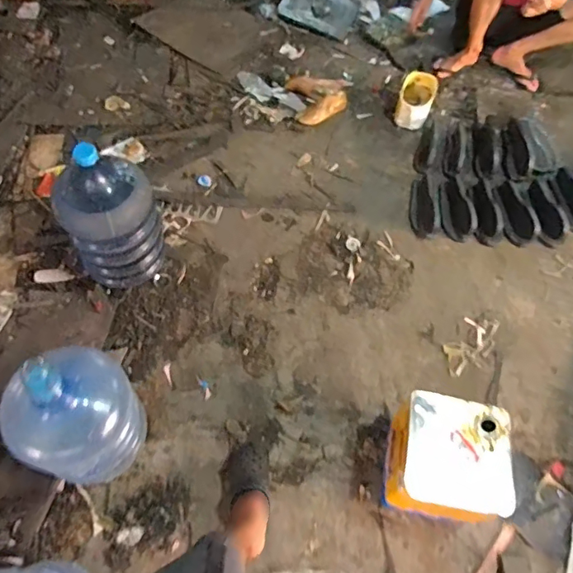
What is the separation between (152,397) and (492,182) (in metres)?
1.366

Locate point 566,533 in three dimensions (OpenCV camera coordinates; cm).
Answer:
(72.3, 63.8, 123.3)

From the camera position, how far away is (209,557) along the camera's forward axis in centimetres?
73.5

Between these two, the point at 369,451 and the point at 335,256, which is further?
the point at 335,256

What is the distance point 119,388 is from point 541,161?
5.379 feet

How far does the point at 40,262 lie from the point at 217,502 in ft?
3.082

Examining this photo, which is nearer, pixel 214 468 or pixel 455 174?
pixel 214 468

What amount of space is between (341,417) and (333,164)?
913 millimetres

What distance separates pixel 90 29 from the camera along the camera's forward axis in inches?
79.70

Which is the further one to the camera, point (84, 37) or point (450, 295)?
point (84, 37)

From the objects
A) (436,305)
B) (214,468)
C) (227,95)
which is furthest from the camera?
(227,95)

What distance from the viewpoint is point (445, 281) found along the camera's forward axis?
157.9 centimetres

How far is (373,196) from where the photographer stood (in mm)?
1729

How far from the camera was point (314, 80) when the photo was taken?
195.7 cm

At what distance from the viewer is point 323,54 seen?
204.0cm

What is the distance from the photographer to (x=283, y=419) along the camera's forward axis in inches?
53.35

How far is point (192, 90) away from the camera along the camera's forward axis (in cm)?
190.8

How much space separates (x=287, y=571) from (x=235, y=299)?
77.6 cm

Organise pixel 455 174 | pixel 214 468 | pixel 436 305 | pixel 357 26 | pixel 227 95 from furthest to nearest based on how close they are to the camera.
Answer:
pixel 357 26
pixel 227 95
pixel 455 174
pixel 436 305
pixel 214 468

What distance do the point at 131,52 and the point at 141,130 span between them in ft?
1.422

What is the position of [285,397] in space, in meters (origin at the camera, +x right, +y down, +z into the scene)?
(-0.004, 0.322, 1.387)

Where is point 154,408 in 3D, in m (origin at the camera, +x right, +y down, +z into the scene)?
(-0.376, 0.347, 1.364)

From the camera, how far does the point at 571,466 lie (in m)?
1.307
